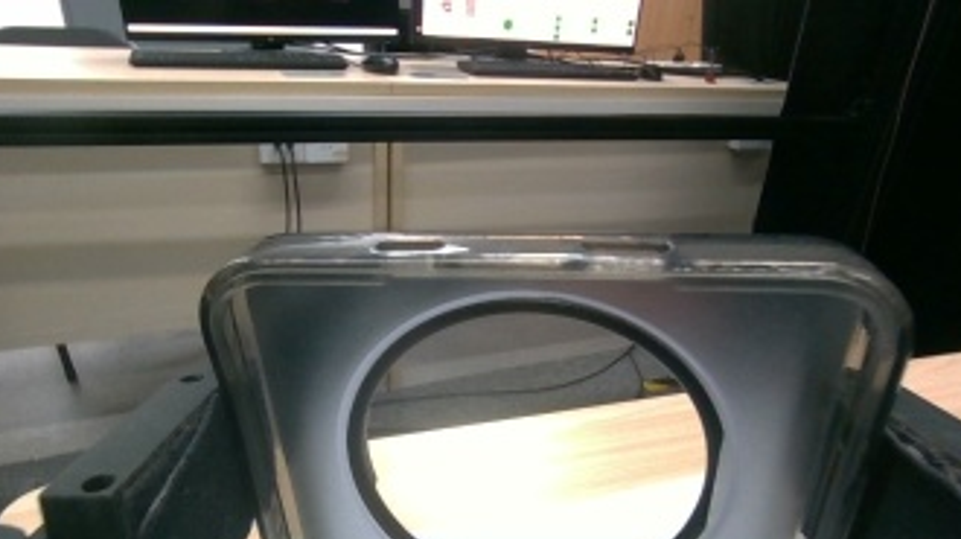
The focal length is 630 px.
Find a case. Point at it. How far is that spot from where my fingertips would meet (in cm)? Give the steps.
Where the fingertips would meet: at (511, 391), depth ≈ 11.4 cm
Case: at (773, 321), depth ≈ 6.8 cm
Forward = object depth − fingertip depth = 6.8 − 11.4 = -4.6 cm
Right of the fingertips ≈ 2.5 cm
Down from the fingertips ≈ -1.0 cm
Total distance = √(forward² + right² + down²) = √((-4.6)² + 2.5² + (-1.0)²) = 5.3 cm
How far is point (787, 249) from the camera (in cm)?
6.8
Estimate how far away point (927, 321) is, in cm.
138.6
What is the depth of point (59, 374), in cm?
165.2
